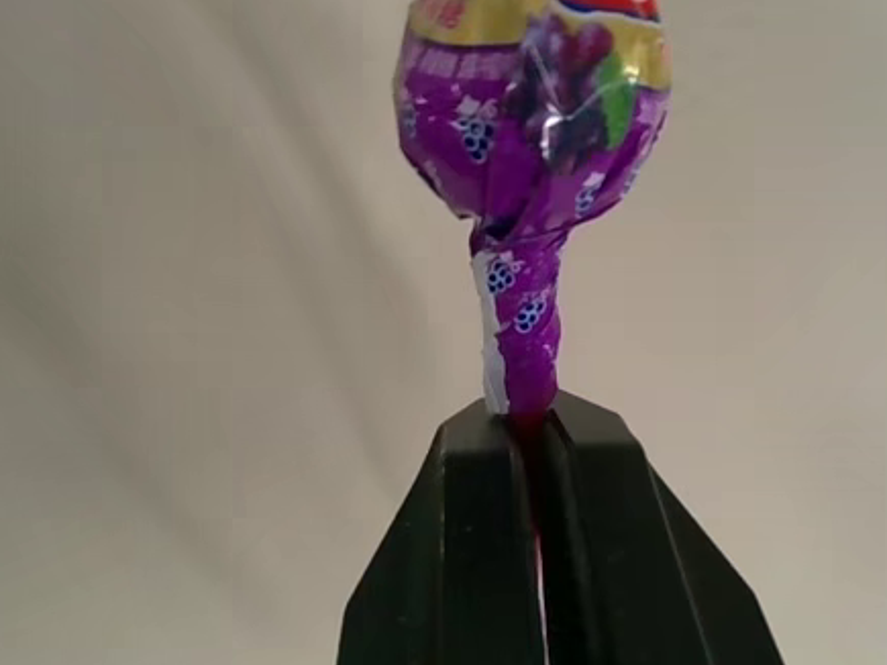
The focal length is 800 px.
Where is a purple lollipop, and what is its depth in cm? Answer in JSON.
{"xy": [535, 70], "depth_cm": 7.0}
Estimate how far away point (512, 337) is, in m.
0.082
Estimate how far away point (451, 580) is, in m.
0.065
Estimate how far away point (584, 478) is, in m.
0.074
